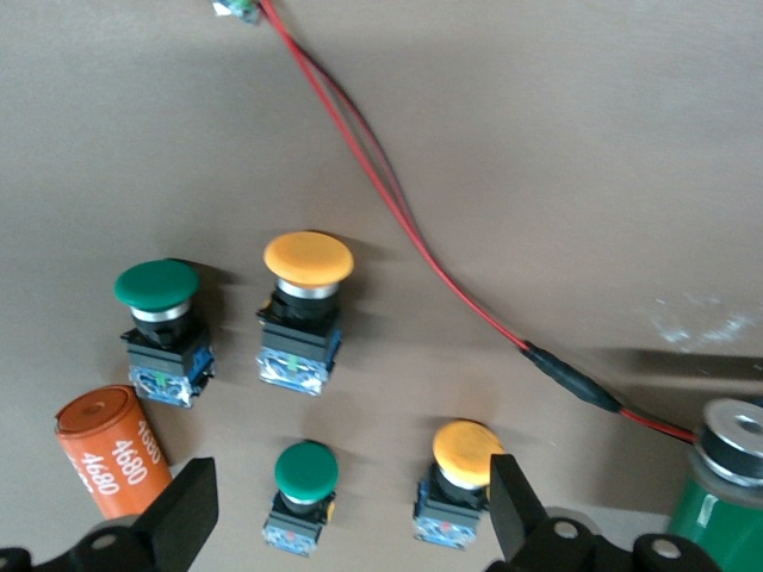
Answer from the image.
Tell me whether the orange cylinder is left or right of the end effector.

left

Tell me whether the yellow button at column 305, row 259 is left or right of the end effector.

left

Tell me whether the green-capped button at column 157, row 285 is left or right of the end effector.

left

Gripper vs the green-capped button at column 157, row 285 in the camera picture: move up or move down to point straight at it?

up

